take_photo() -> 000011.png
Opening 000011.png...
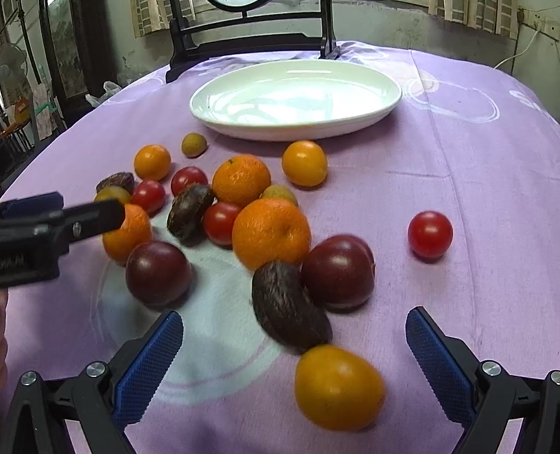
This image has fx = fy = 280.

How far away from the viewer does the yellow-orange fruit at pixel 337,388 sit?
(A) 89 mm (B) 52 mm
(A) 89 mm
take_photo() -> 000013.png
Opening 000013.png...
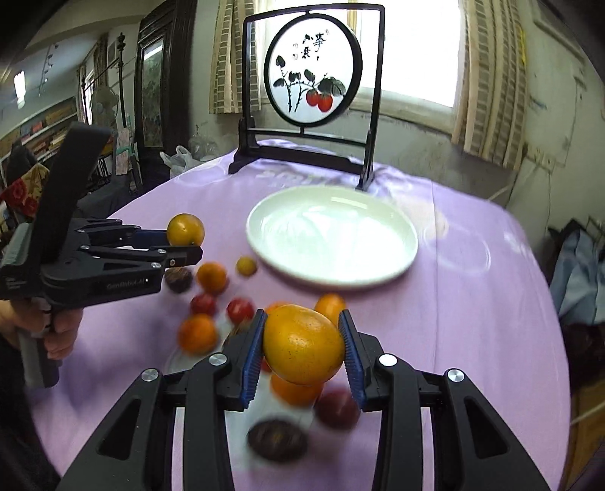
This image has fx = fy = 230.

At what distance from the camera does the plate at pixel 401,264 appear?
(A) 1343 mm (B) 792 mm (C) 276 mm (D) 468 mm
(C) 276 mm
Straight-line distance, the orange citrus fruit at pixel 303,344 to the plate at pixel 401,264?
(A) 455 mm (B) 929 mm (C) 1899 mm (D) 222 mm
(D) 222 mm
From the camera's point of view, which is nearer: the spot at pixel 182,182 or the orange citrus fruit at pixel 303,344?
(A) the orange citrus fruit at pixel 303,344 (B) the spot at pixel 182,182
(A) the orange citrus fruit at pixel 303,344
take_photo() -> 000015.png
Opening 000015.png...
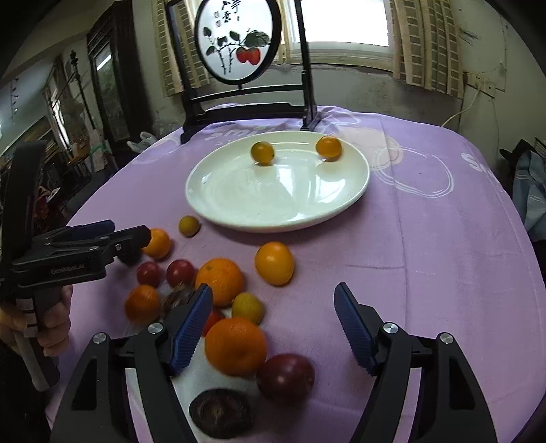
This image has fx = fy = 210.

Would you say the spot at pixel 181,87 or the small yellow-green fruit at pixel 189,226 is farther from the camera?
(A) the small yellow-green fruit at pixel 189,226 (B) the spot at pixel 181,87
(B) the spot at pixel 181,87
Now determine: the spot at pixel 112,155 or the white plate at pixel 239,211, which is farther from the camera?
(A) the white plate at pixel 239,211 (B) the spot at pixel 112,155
(B) the spot at pixel 112,155
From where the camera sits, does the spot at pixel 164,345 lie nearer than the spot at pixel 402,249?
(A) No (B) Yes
(B) Yes
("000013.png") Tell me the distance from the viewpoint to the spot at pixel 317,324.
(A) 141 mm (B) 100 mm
(B) 100 mm
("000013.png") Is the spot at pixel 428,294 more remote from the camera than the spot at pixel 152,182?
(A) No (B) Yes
(A) No
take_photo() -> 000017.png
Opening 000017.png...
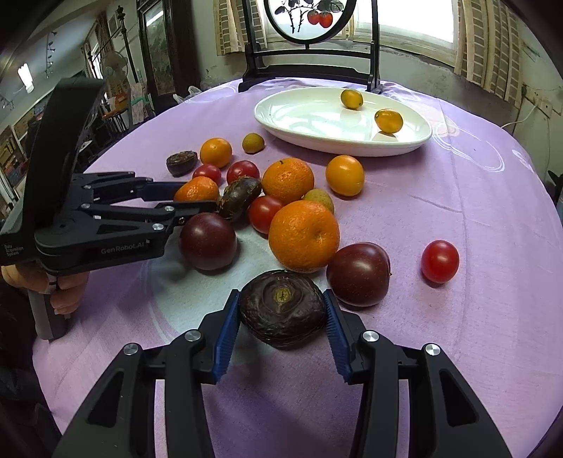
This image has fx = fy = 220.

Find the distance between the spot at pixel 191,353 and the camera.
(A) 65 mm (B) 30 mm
(A) 65 mm
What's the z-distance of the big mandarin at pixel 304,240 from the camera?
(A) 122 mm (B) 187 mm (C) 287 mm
(A) 122 mm
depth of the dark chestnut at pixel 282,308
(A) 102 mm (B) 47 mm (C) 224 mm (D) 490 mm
(A) 102 mm
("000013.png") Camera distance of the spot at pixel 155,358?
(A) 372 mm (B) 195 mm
(B) 195 mm
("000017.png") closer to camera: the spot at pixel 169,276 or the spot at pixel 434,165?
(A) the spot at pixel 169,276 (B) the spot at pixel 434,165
(A) the spot at pixel 169,276
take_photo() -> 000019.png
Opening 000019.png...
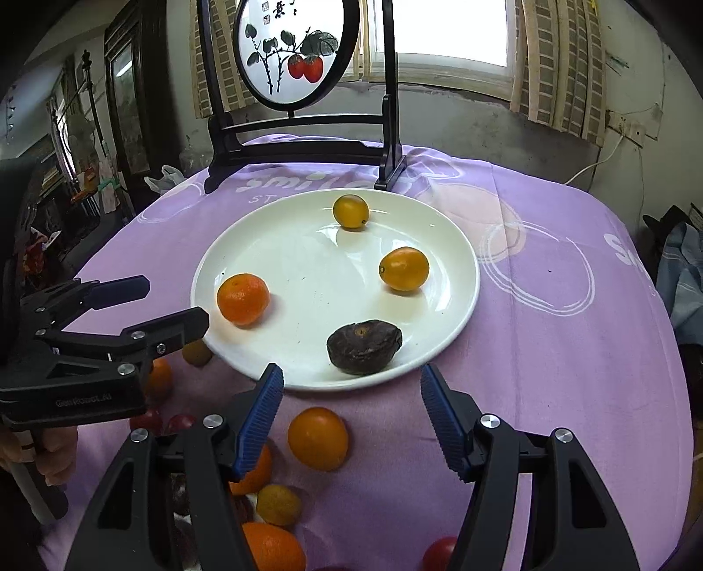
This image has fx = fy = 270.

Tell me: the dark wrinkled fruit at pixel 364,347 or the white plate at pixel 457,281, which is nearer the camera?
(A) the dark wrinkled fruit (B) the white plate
(A) the dark wrinkled fruit
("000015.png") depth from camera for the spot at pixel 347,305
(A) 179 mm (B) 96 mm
(B) 96 mm
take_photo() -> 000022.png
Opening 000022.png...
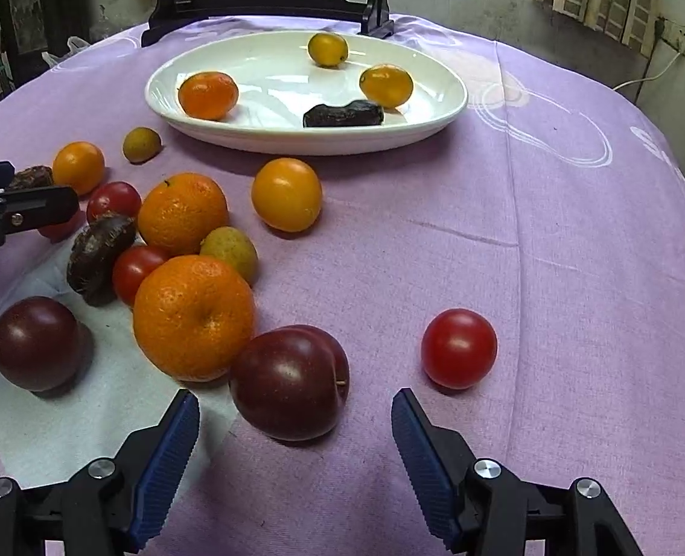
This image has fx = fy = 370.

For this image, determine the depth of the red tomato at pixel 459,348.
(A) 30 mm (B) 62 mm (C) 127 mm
(C) 127 mm
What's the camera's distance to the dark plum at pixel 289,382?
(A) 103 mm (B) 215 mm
(A) 103 mm
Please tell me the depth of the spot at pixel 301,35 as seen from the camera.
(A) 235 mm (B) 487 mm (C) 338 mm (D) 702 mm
(C) 338 mm
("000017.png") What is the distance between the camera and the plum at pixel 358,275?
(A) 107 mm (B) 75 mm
(A) 107 mm
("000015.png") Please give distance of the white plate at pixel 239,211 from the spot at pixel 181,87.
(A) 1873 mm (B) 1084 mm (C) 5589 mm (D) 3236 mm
(B) 1084 mm
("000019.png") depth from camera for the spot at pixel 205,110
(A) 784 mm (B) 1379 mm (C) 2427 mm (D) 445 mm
(A) 784 mm
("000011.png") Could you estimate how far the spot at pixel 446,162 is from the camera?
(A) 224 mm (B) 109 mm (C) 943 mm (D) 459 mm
(A) 224 mm
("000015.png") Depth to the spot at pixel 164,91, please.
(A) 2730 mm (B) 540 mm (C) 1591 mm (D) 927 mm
(D) 927 mm
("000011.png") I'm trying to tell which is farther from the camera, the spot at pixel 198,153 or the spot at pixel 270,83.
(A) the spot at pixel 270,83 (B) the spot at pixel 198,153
(A) the spot at pixel 270,83
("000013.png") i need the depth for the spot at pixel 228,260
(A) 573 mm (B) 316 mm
(B) 316 mm
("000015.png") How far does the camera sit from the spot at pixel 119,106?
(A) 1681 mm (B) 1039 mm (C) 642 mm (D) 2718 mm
(B) 1039 mm
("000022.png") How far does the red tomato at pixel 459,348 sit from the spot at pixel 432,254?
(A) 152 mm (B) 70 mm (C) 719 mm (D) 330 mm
(B) 70 mm
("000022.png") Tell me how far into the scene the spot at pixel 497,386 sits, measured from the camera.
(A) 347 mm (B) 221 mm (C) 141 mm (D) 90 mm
(C) 141 mm
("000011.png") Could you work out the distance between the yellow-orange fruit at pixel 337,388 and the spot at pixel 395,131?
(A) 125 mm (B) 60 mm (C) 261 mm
(C) 261 mm
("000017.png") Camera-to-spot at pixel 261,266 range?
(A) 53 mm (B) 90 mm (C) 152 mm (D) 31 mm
(C) 152 mm
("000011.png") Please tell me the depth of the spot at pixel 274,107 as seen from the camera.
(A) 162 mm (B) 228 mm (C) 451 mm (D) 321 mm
(D) 321 mm
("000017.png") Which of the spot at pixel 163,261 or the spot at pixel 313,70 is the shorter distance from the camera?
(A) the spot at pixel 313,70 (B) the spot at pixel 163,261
(B) the spot at pixel 163,261
